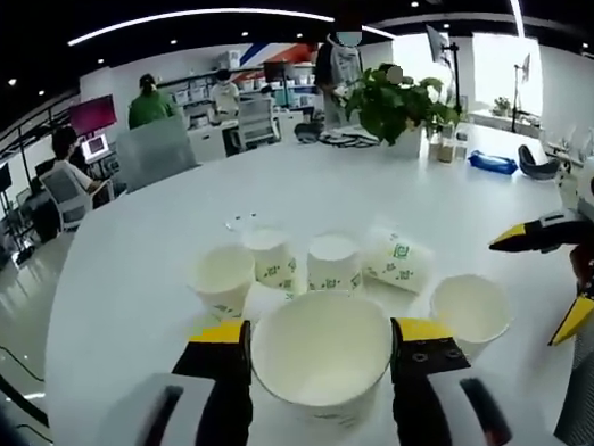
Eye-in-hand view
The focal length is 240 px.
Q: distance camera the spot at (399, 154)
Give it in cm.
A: Roughly 76 centimetres from the viewpoint.
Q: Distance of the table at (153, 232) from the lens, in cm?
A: That's 49 centimetres.
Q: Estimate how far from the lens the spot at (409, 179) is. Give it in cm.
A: Depth: 57 centimetres.
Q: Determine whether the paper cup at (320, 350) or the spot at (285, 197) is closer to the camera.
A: The paper cup at (320, 350), it seems.
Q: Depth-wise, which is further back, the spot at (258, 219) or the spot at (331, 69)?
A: The spot at (331, 69), it's more distant.
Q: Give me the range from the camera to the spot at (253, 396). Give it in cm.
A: I'd say 18 centimetres.
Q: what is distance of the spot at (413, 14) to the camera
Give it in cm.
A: It's about 318 centimetres away.
